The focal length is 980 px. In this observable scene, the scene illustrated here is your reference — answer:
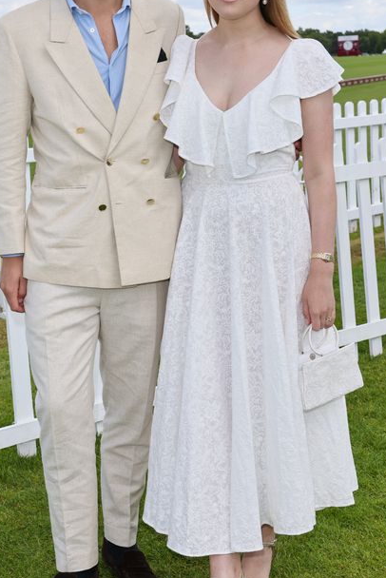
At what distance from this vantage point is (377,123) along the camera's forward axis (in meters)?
9.35

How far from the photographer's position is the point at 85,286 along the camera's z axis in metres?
3.24

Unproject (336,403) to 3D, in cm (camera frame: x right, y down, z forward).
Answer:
(48, 39, 334)

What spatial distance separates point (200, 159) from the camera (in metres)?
3.09

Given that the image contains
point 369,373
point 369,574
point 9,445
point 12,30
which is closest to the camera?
point 12,30

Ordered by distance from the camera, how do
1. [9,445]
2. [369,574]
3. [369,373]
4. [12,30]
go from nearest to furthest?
[12,30]
[369,574]
[9,445]
[369,373]

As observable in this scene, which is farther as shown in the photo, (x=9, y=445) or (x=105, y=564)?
(x=9, y=445)

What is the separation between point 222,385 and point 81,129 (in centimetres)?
95

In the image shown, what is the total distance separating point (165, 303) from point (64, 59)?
0.89 meters

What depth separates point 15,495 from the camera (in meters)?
4.43

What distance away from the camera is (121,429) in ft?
11.5

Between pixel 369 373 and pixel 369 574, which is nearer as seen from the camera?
pixel 369 574

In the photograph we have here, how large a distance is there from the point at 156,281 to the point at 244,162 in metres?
0.52

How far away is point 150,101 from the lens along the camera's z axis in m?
3.19

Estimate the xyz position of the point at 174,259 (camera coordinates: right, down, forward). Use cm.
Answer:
(-6, -10, 322)

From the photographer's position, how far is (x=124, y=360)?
341 cm

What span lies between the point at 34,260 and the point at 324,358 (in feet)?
3.31

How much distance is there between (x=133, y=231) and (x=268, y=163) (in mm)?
489

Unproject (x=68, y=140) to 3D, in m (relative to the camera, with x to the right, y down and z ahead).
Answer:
(-0.40, -0.48, 3.15)

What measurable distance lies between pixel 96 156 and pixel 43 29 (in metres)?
0.45

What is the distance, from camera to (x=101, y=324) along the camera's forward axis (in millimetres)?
3403

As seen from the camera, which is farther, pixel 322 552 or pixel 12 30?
pixel 322 552

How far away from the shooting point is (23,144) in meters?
3.19
